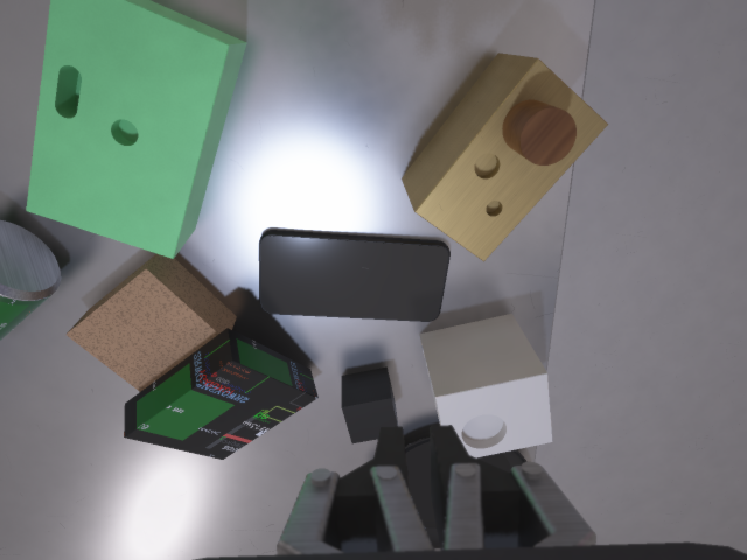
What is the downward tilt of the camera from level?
63 deg
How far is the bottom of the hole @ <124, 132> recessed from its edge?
1 centimetre
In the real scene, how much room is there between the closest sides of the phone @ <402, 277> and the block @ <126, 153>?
4 centimetres
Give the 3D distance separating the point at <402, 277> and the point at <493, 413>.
12 centimetres
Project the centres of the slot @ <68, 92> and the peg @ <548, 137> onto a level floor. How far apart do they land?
25 centimetres
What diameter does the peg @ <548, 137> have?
3 centimetres
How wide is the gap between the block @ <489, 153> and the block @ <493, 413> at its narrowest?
9 centimetres
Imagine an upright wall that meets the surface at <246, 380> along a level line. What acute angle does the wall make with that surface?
65 deg
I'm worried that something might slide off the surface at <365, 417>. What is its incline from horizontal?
0 deg
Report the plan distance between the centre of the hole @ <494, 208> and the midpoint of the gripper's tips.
7 centimetres
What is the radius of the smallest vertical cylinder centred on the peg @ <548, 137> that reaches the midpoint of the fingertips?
10 centimetres
